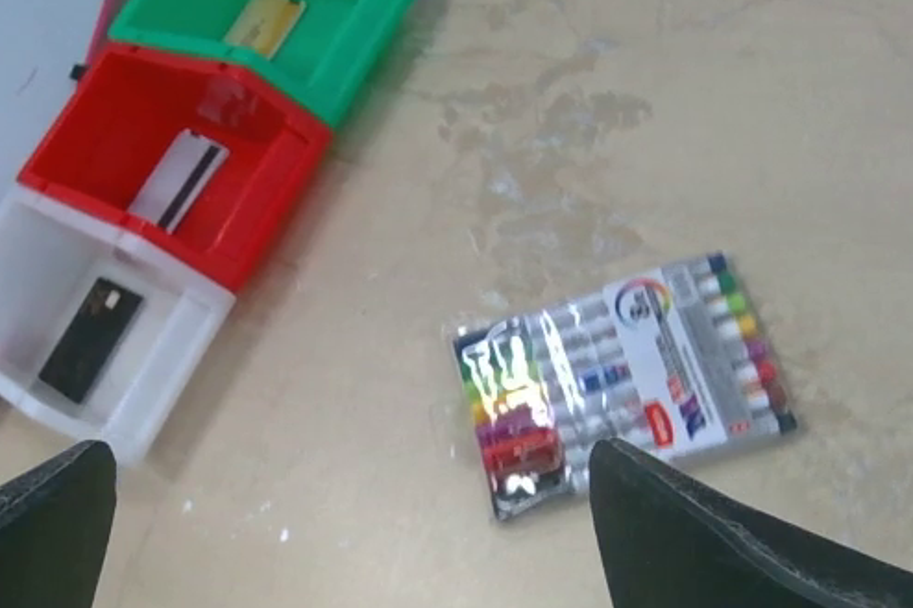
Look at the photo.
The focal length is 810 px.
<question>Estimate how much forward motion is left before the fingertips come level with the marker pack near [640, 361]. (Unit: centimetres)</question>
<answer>16.7 cm</answer>
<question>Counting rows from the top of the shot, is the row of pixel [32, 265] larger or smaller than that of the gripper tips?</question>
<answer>smaller</answer>
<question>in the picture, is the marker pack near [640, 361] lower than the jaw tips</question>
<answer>no</answer>
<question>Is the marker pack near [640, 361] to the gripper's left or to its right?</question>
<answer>right</answer>
